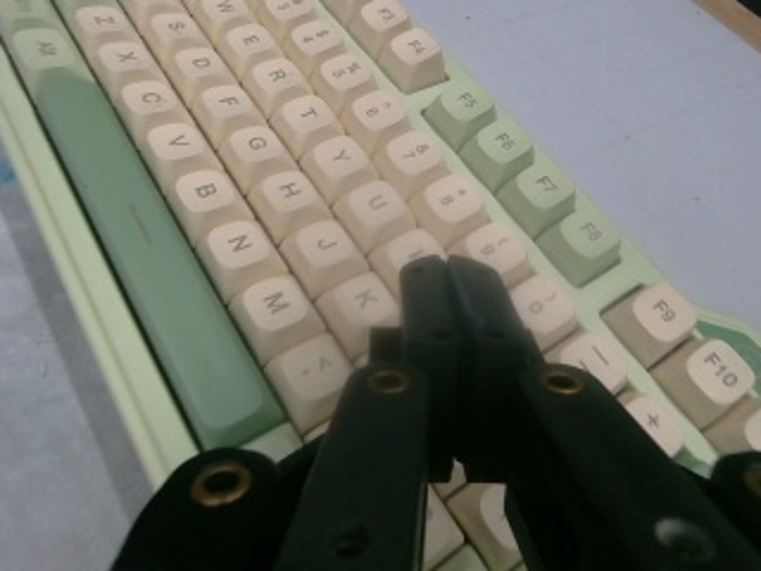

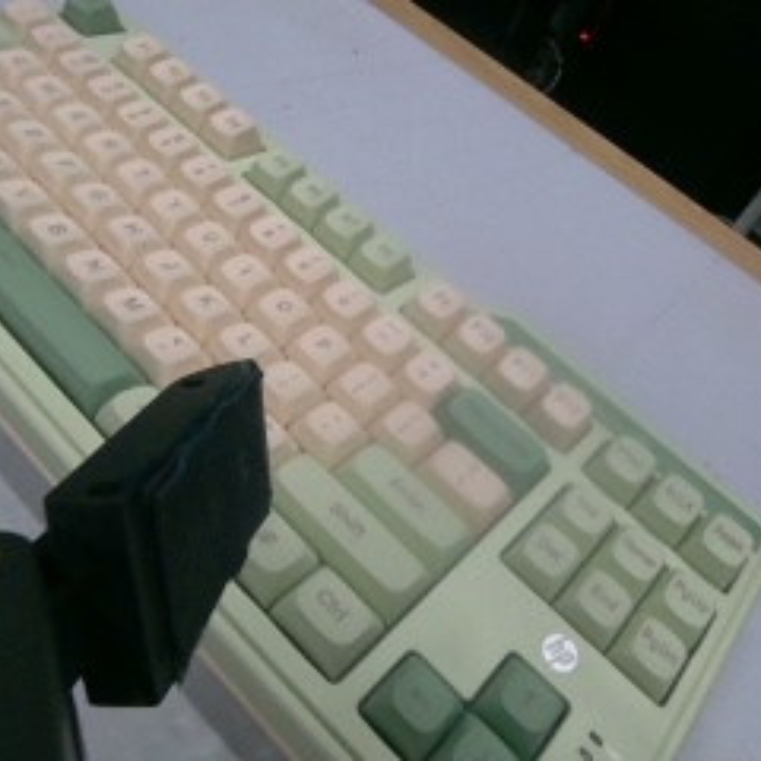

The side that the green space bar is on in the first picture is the left.
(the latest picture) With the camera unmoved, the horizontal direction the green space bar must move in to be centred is right.
